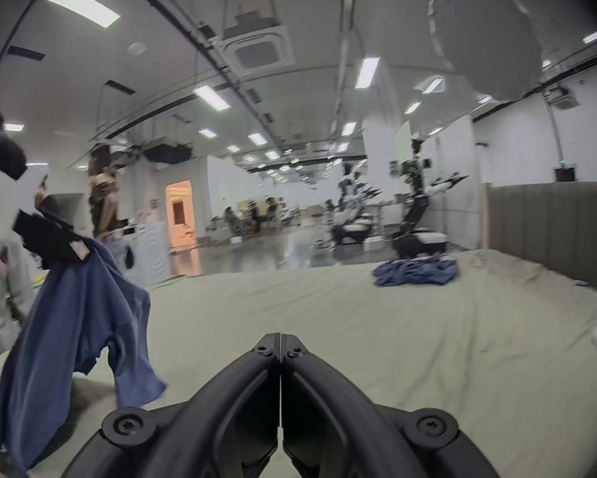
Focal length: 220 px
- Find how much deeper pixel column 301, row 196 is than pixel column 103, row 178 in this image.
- approx. 6.752 meters
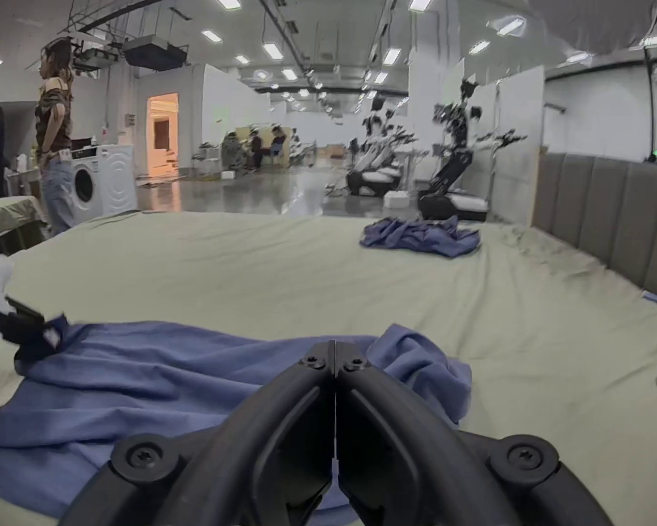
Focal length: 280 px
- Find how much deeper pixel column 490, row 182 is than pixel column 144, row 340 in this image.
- approx. 2.746 meters
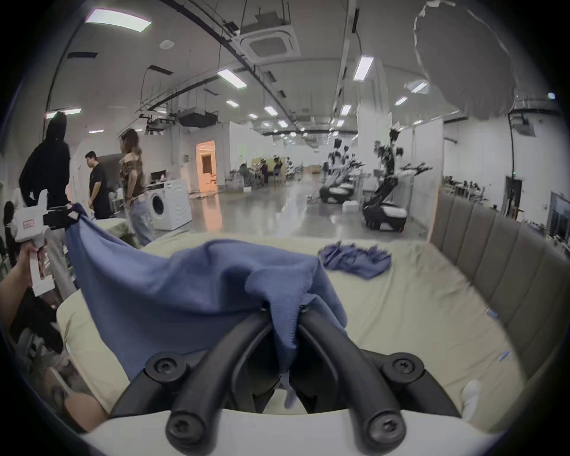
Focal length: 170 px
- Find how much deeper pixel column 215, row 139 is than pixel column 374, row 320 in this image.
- approx. 6.033 meters
